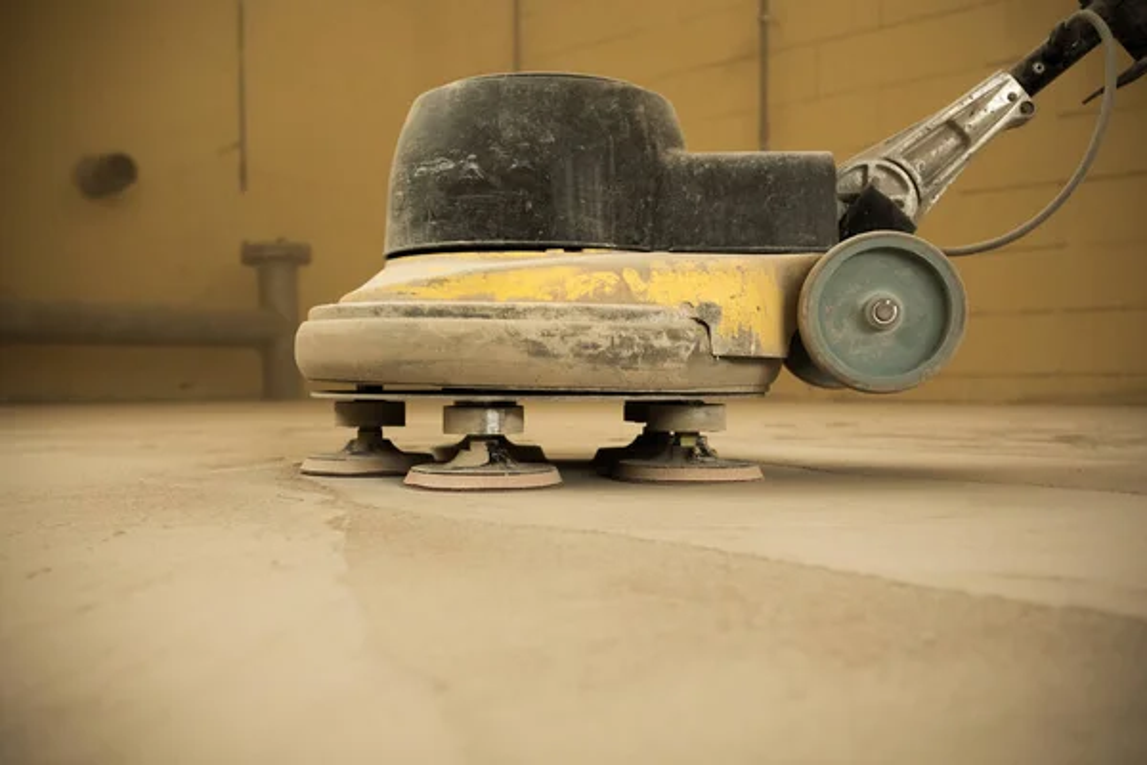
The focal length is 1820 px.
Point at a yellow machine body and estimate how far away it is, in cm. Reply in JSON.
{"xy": [561, 324], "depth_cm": 143.0}
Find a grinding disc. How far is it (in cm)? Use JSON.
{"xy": [482, 471], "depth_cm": 144.9}
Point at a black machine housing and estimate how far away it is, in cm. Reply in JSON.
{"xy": [589, 176], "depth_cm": 149.7}
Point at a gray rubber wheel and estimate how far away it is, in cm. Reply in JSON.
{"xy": [882, 312], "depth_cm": 144.4}
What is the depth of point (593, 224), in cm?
149.8
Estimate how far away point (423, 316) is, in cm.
144.1
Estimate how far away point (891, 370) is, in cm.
145.9
